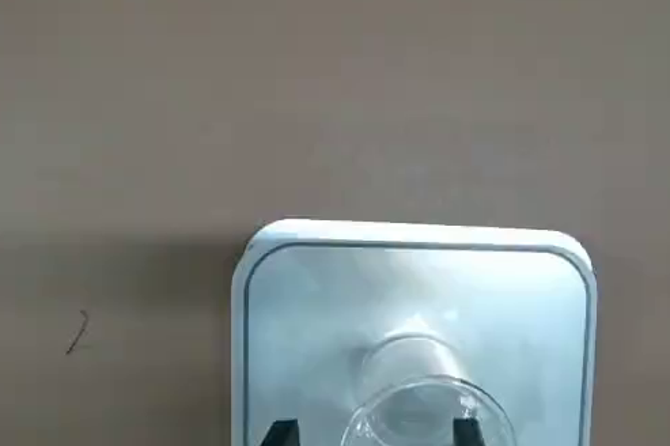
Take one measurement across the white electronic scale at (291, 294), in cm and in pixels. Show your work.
Physical size ≈ 14.2 cm
Opposite edges: (231, 399), (591, 399)
Size in pixels = 591 - 231 = 360 px
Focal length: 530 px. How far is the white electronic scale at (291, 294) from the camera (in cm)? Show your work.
Depth = focal length * physical size / size in pixels = 530 * 14.2 / 360 = 20.9 cm
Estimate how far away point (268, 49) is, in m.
0.227
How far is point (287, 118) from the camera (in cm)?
22.9
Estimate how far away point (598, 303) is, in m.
0.244
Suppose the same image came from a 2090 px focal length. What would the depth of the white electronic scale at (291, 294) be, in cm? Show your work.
Depth = focal length * physical size / size in pixels = 2090 * 14.2 / 360 = 82.4 cm
